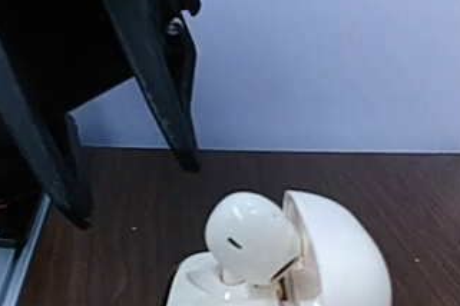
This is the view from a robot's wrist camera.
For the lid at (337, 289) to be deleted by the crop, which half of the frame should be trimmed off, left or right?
right

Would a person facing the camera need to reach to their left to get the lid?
yes

